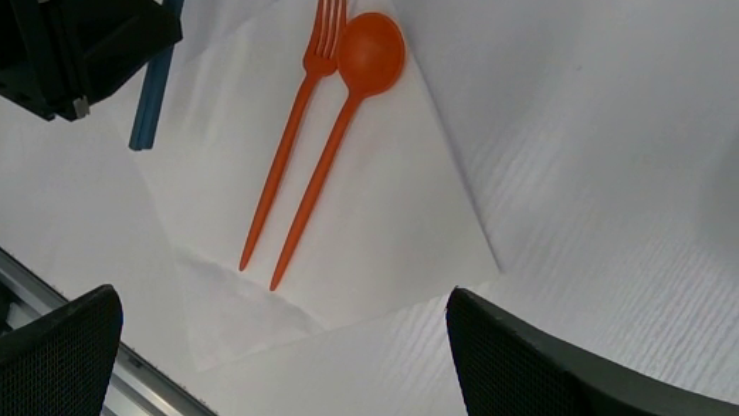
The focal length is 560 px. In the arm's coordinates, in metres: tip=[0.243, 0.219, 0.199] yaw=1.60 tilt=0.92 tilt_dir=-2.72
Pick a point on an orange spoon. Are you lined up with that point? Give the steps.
Orange spoon: pixel (370, 48)
Going straight down, the gripper lands at: (431, 252)
Offset right in the image ≈ -0.031 m
Offset up in the image ≈ 0.112 m
Image right, in the arm's axes = (cos(yaw), sin(yaw)) = (cos(1.60), sin(1.60)) = (-0.029, 1.000)
Image up, in the arm's axes = (-sin(yaw), cos(yaw)) = (-1.000, -0.029)
Move = offset right × image right + offset up × image up = -0.031 × (-0.029, 1.000) + 0.112 × (-1.000, -0.029) = (-0.111, -0.034) m
Goal = tip + move = (0.243, 0.219) + (-0.111, -0.034) = (0.132, 0.185) m
Distance to move = √((-0.111)² + (-0.034)²) = 0.116 m
Lined up (within 0.02 m)? 0.116 ≥ 0.02, so no
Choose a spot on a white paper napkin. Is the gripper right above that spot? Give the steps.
White paper napkin: pixel (393, 234)
Going straight down, the gripper lands at: (431, 252)
Offset right in the image ≈ -0.022 m
Offset up in the image ≈ 0.010 m
Image right, in the arm's axes = (cos(yaw), sin(yaw)) = (cos(1.60), sin(1.60)) = (-0.029, 1.000)
Image up, in the arm's axes = (-sin(yaw), cos(yaw)) = (-1.000, -0.029)
Move = offset right × image right + offset up × image up = -0.022 × (-0.029, 1.000) + 0.010 × (-1.000, -0.029) = (-0.009, -0.022) m
Goal = tip + move = (0.243, 0.219) + (-0.009, -0.022) = (0.234, 0.197) m
Distance to move = √((-0.009)² + (-0.022)²) = 0.024 m
Lined up (within 0.02 m)? 0.024 ≥ 0.02, so no
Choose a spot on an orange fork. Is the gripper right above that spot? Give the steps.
Orange fork: pixel (321, 63)
Going straight down, the gripper lands at: (431, 252)
Offset right in the image ≈ -0.065 m
Offset up in the image ≈ 0.110 m
Image right, in the arm's axes = (cos(yaw), sin(yaw)) = (cos(1.60), sin(1.60)) = (-0.029, 1.000)
Image up, in the arm's axes = (-sin(yaw), cos(yaw)) = (-1.000, -0.029)
Move = offset right × image right + offset up × image up = -0.065 × (-0.029, 1.000) + 0.110 × (-1.000, -0.029) = (-0.108, -0.068) m
Goal = tip + move = (0.243, 0.219) + (-0.108, -0.068) = (0.135, 0.151) m
Distance to move = √((-0.108)² + (-0.068)²) = 0.128 m
Lined up (within 0.02 m)? 0.128 ≥ 0.02, so no
